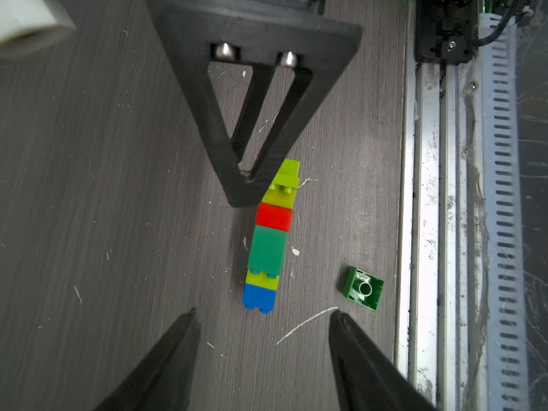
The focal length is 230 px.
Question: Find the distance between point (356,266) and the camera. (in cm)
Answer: 27.4 centimeters

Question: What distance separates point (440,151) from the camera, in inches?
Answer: 11.5 inches

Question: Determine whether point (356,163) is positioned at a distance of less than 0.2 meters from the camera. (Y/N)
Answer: N

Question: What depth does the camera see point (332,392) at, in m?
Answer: 0.256 meters

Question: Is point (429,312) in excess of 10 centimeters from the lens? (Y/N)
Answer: Y

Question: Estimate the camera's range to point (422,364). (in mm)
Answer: 259 millimeters

